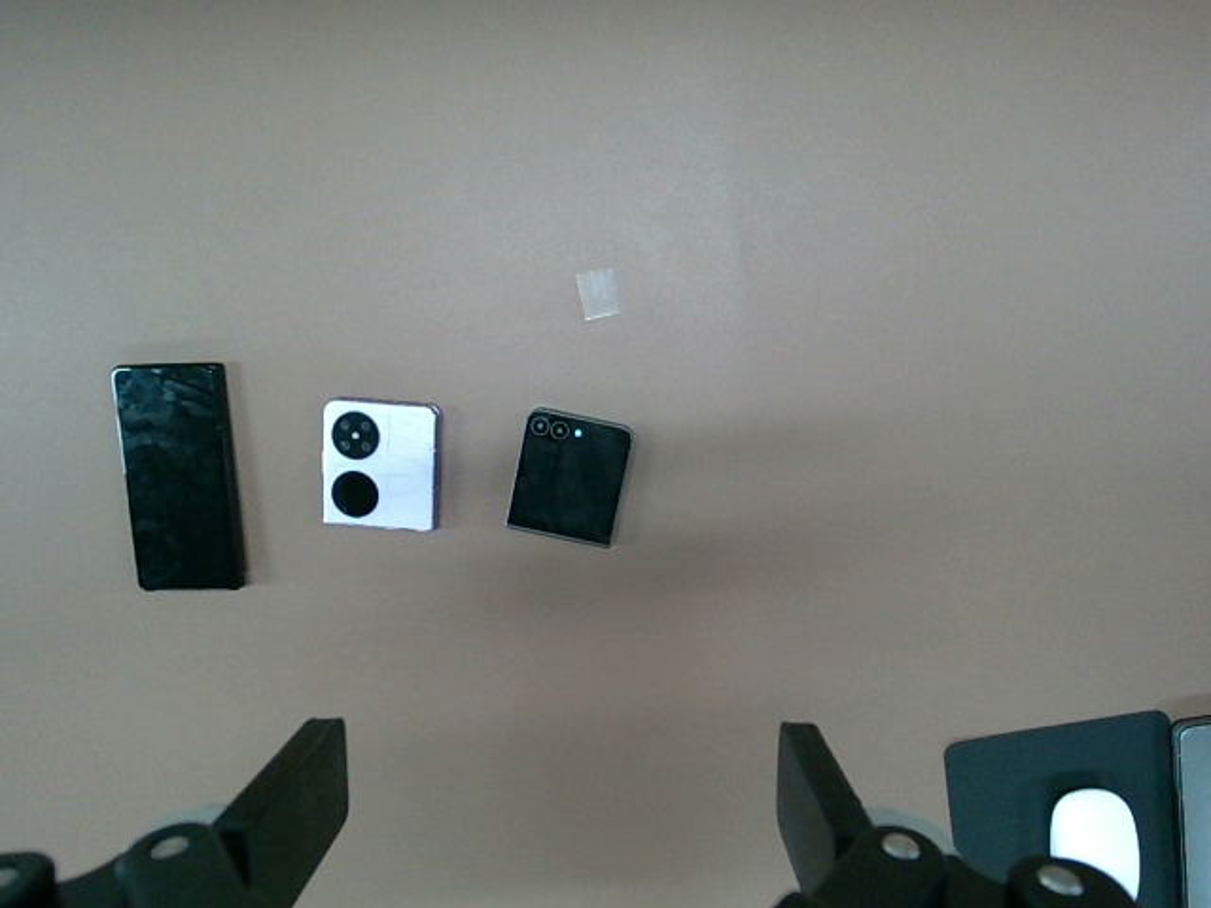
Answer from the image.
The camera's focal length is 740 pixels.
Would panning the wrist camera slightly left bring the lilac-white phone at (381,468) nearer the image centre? Yes
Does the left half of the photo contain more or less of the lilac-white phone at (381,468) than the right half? More
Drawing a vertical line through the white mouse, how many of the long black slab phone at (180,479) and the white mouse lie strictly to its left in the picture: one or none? One
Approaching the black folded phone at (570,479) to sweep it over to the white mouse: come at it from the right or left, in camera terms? Left
